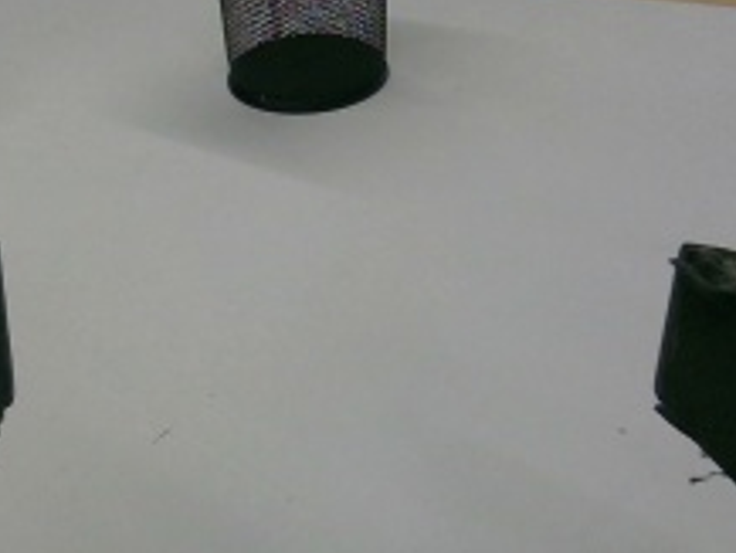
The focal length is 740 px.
distance camera to the point at (544,541) (cm) ... 18.5
range to the point at (690,161) (cm) ... 31.1
nearer to lens (the point at (52,106) / the point at (45,517)) ... point at (45,517)
